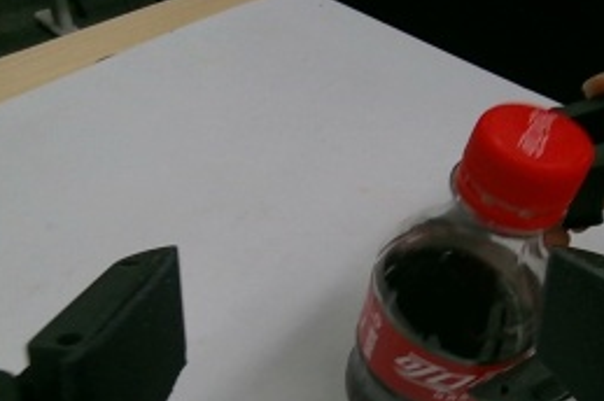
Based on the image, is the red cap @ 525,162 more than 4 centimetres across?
Nope

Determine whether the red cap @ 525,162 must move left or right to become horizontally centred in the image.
Left

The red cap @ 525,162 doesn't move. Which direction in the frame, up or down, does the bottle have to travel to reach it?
Up

